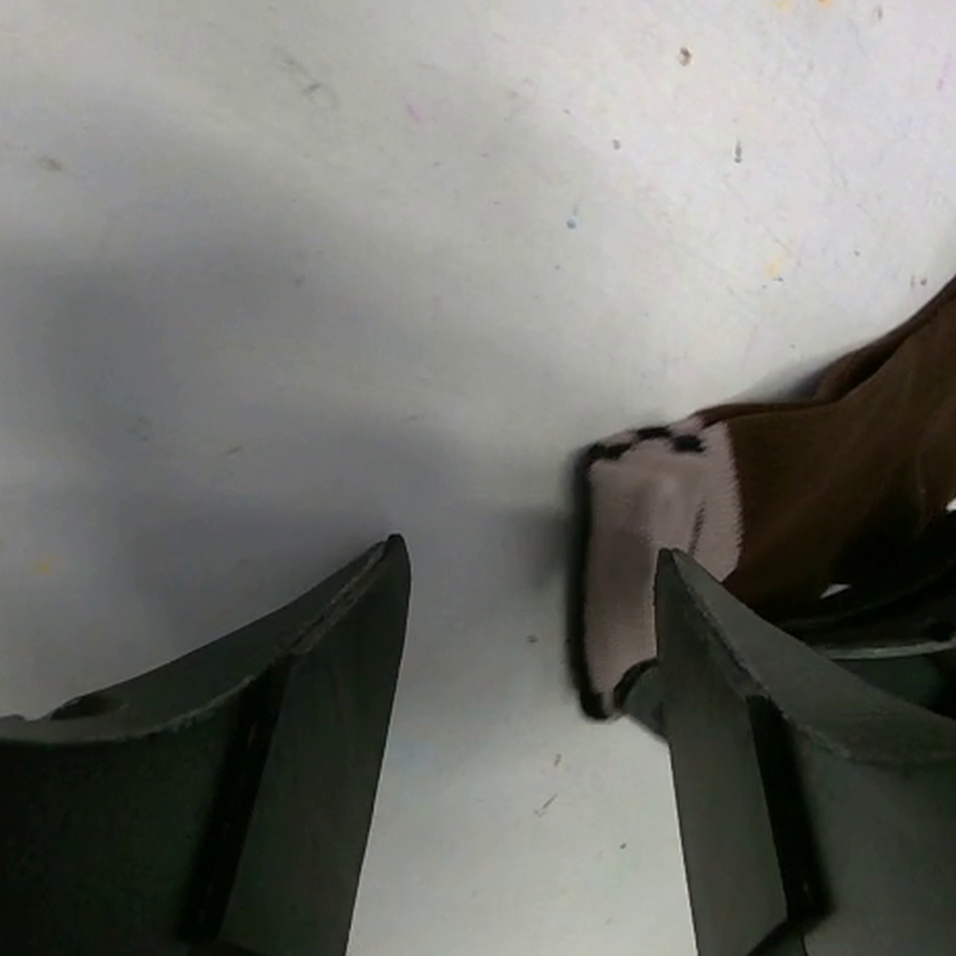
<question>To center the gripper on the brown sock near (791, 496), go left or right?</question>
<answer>right</answer>
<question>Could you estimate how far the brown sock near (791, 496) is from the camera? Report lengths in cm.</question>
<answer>21.9 centimeters</answer>
